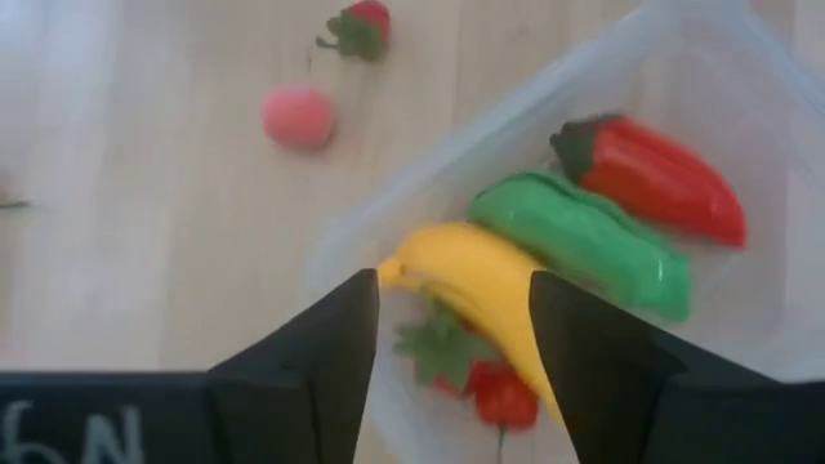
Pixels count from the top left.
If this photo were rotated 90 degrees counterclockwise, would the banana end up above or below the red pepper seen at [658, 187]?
Below
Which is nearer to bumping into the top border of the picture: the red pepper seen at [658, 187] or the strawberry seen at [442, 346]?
The red pepper
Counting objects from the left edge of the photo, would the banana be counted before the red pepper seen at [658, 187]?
Yes
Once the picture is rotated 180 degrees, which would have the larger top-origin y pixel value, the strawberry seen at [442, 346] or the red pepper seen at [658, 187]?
The red pepper
